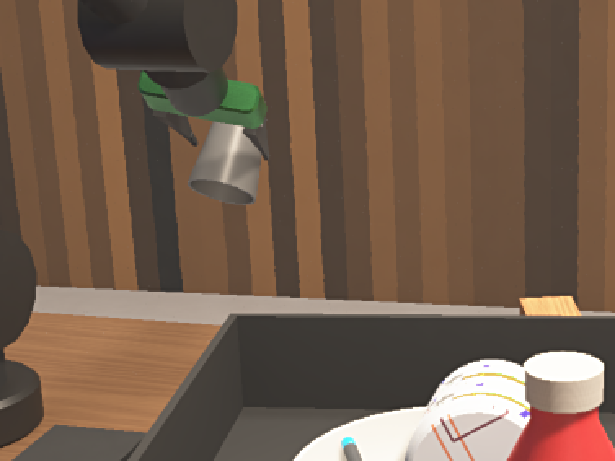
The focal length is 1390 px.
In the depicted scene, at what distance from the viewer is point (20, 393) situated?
1.002 m

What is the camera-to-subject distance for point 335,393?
101.7 centimetres

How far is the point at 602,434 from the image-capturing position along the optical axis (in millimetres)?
526

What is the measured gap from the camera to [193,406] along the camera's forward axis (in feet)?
2.944

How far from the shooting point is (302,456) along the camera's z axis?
2.655 ft

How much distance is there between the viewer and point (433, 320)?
987 millimetres
